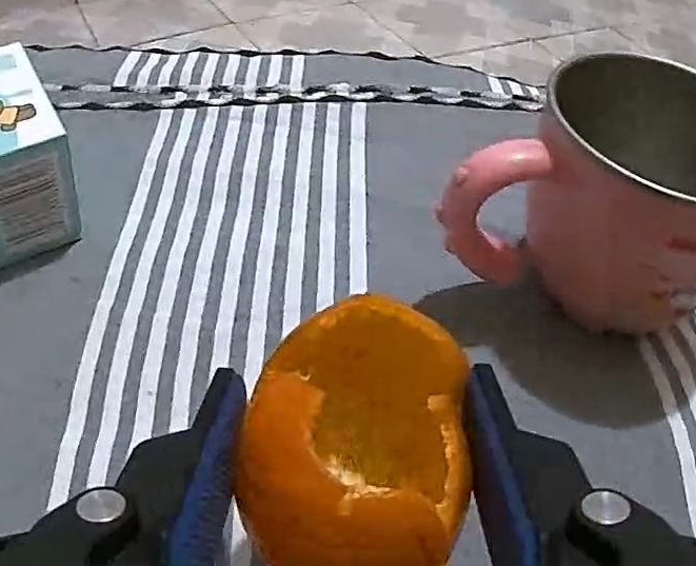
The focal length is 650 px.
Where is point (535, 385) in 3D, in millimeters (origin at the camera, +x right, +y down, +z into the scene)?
(55, 31, 186)

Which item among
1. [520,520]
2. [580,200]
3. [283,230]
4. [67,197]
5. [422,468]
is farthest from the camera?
[283,230]

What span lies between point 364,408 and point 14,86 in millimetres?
173

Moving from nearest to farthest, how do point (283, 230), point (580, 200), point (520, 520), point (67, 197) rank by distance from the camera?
point (520, 520) < point (580, 200) < point (67, 197) < point (283, 230)

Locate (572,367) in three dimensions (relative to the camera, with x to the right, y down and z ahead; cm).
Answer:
(6.9, 2.7, 19.1)

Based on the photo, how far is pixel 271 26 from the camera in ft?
4.376

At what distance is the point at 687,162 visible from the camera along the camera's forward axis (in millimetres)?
194

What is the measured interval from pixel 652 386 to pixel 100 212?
7.72 inches

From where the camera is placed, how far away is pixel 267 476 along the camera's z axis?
0.093 meters

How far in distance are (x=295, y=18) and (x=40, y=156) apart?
1.317 metres

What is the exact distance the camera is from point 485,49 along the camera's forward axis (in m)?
1.341

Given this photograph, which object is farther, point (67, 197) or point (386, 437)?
point (67, 197)

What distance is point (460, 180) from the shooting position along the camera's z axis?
17.2 centimetres

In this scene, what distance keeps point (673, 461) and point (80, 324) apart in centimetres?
18.2

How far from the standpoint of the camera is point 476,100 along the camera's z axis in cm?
27.8

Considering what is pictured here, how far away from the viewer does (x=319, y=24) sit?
4.463 ft

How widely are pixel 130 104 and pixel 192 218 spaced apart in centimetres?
7.8

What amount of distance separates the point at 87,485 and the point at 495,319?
130 millimetres

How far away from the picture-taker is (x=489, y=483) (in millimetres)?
89

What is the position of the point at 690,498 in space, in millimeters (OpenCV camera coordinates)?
(97, 63, 161)

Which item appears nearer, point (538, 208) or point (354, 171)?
point (538, 208)

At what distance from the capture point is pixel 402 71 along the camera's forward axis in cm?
29.1

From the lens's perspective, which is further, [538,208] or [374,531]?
[538,208]
